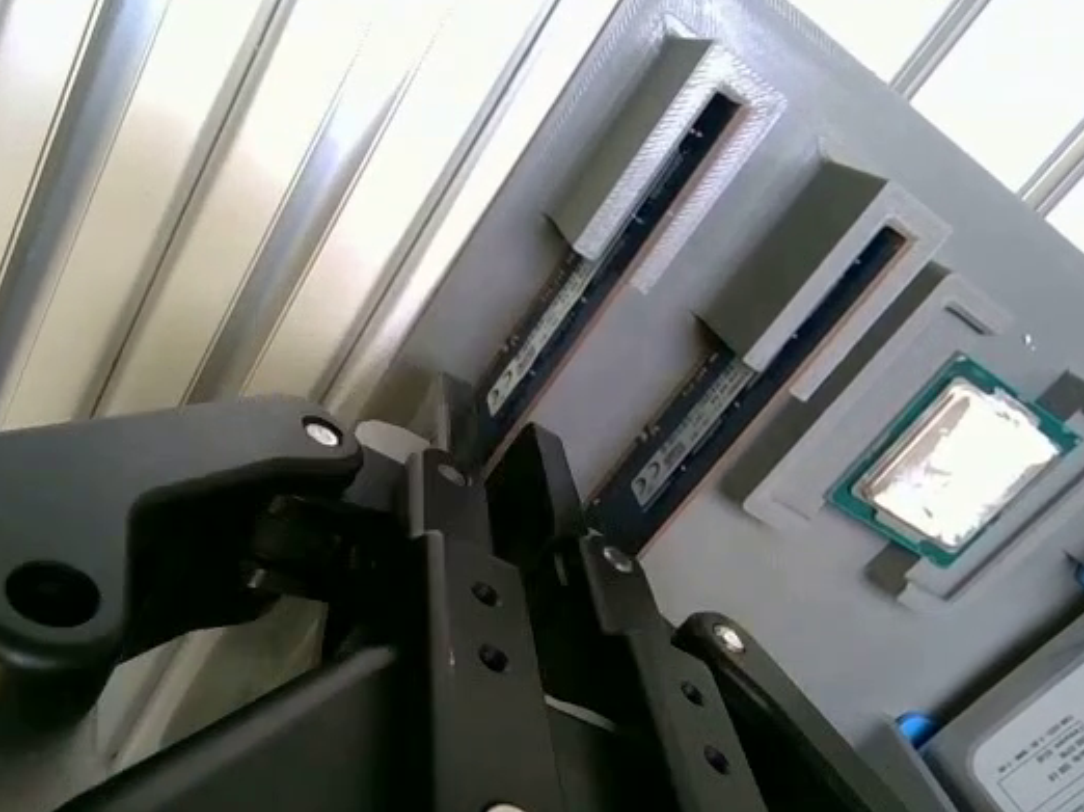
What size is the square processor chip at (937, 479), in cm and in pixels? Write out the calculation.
True size ≈ 3.6 cm
Edges: (885, 532), (1018, 398)
Apparent size = √((1018 − 885)² + (532 − 398)²) = 189 px
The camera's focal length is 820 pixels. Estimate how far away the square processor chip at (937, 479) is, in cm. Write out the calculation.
Distance = focal length × true size / apparent size = 820 × 3.6 / 189 = 15.6 cm
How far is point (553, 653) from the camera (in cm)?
11.3
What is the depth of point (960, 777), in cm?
20.1
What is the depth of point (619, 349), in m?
0.162
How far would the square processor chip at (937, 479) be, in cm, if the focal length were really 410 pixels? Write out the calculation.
Distance = focal length × true size / apparent size = 410 × 3.6 / 189 = 7.8 cm
